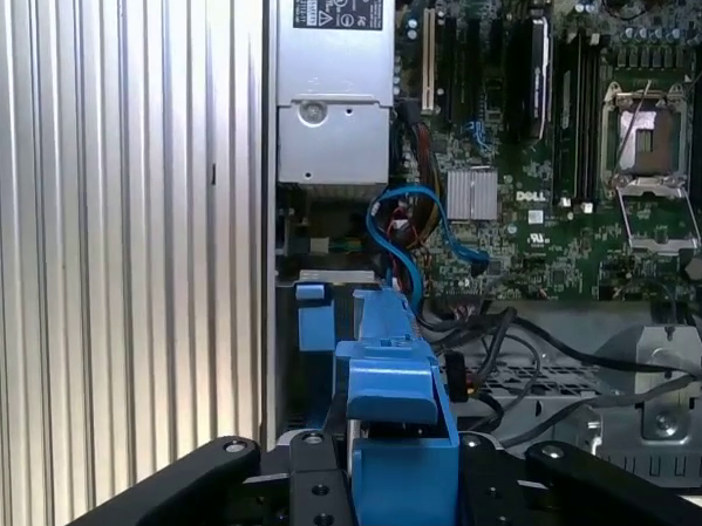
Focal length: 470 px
Query: I'd like the distance from the camera to point [87, 28].
Result: about 40.5 cm
Query: Tell me how far into the scene point [682, 398] sits, measured from the camera.
Result: about 34.1 cm
Query: Which is more close to camera, point [275, 206] or point [467, 213]?
Result: point [275, 206]
Query: What's the length of the vector from point [260, 14] to point [682, 398]?
Result: about 46.4 cm
